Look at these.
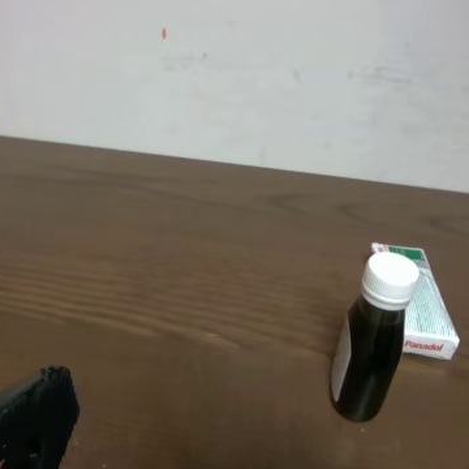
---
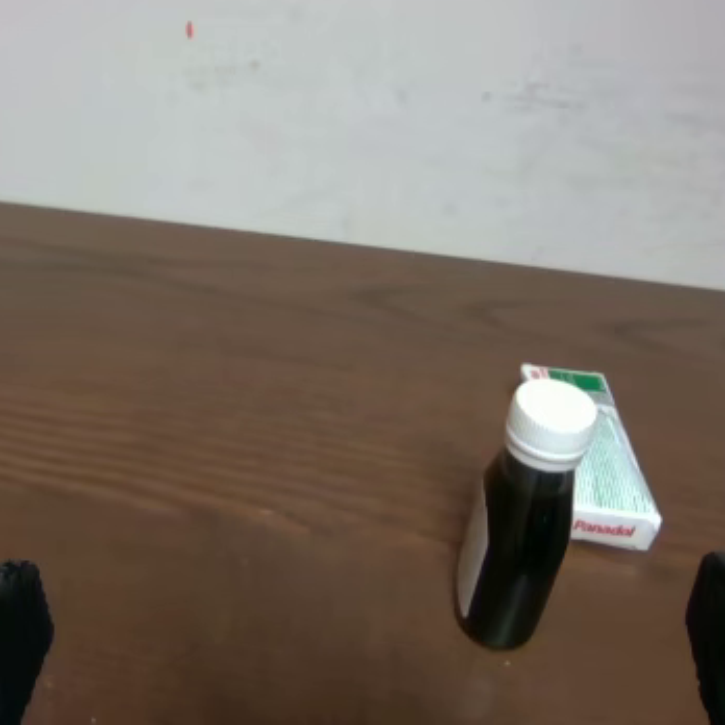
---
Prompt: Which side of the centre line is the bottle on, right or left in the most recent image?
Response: right

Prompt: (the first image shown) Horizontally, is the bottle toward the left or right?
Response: right

